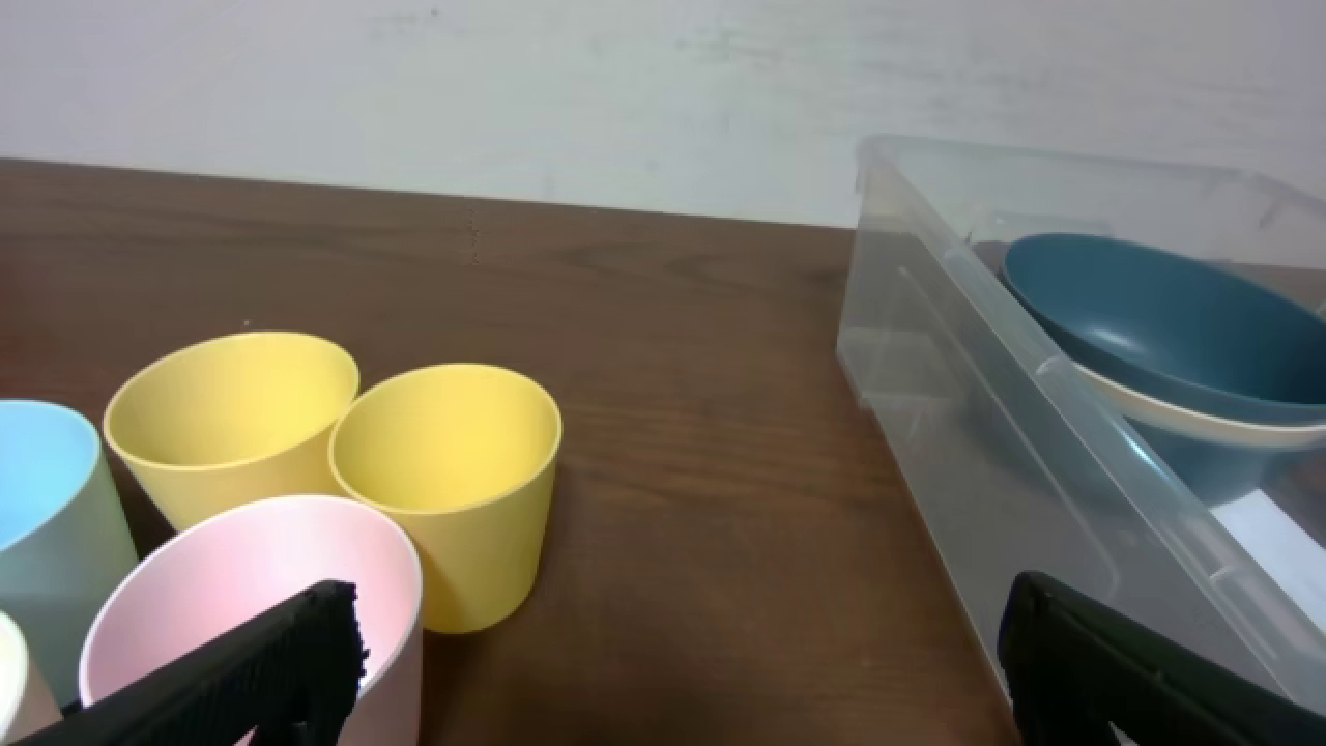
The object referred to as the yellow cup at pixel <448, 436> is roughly 9.5 centimeters long.
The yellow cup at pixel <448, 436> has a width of 6.3 centimeters.
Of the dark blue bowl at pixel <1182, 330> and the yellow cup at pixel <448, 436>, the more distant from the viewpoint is the dark blue bowl.
